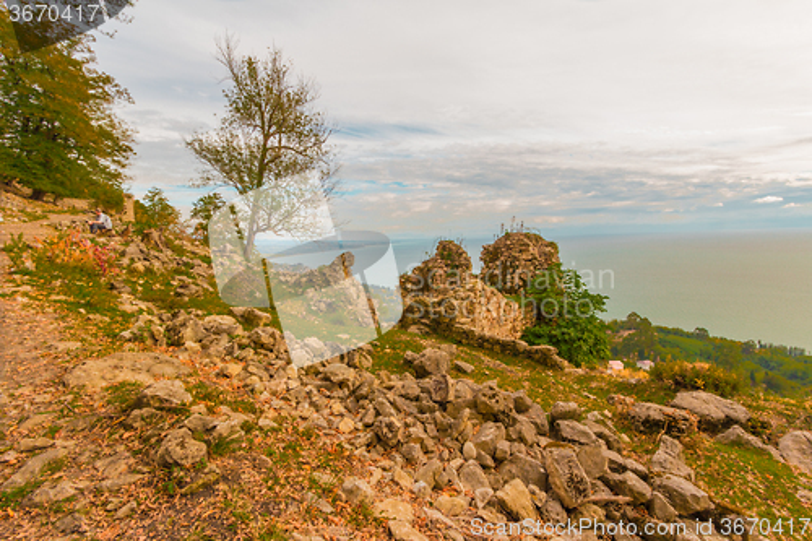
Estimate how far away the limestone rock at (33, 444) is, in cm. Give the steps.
Edges: (17, 445), (54, 442)
True size ≈ 37.8 cm
Size in pixels = sqrt((54 - 17)^2 + (445 - 442)^2) = 37 px
Focal length ≈ 320 px
Distance from the camera = focal length * true size / size in pixels = 320 * 37.8 / 37 = 326.9 cm
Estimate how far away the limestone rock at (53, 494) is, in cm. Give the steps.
Edges: (29, 499), (75, 487)
True size ≈ 41.2 cm
Size in pixels = sqrt((75 - 29)^2 + (499 - 487)^2) = 48 px
Distance from the camera = focal length * true size / size in pixels = 320 * 41.2 / 48 = 274.7 cm
